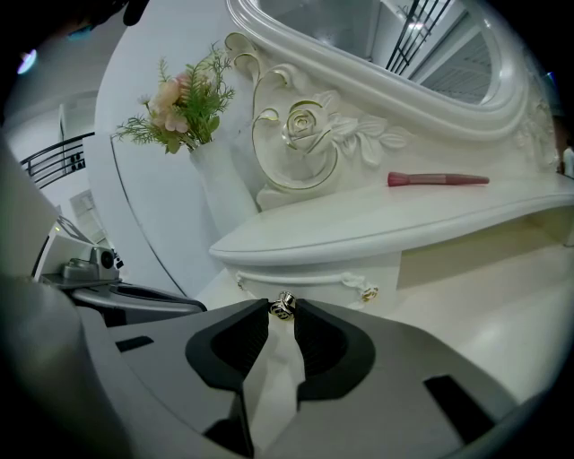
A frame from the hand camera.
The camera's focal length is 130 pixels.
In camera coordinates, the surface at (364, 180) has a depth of 16 centimetres.
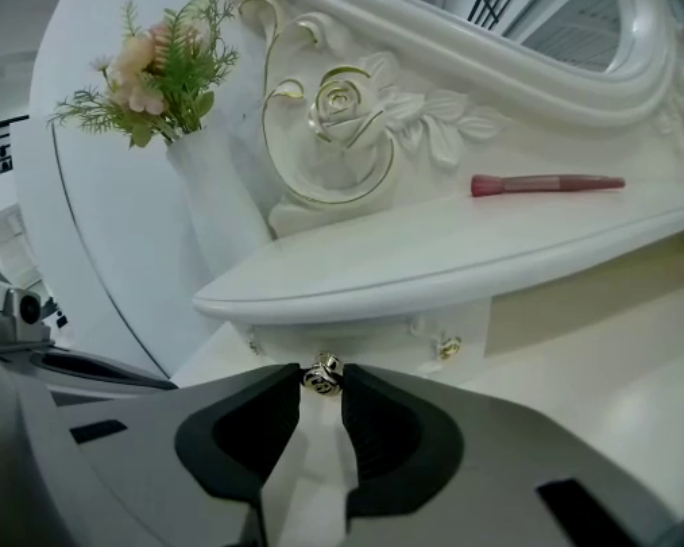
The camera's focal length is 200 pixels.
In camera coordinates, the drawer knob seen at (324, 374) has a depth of 10 centimetres.
